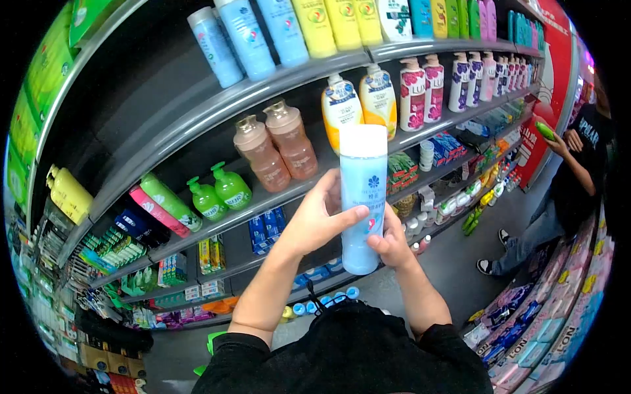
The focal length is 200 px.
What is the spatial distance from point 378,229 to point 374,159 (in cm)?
9.4

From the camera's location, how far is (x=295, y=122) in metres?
0.442

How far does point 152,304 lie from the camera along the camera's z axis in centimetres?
90.2

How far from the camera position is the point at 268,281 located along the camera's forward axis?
0.272 metres

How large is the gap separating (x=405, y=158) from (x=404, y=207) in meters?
0.283

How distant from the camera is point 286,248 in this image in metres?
0.259

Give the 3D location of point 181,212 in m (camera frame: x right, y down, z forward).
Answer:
(-0.379, 0.063, 0.493)

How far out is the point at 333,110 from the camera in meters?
0.439

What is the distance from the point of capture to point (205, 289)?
3.146 ft

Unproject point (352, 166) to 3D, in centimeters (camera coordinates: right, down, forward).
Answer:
(4.7, -2.9, 23.2)

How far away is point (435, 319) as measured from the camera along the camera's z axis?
0.913 ft

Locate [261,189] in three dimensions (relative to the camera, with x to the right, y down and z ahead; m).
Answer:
(-0.163, -0.003, 0.630)

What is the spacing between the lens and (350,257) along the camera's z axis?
0.278 m

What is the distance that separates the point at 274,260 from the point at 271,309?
0.106m

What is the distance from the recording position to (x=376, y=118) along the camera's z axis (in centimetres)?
49.2

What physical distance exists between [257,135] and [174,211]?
0.327m
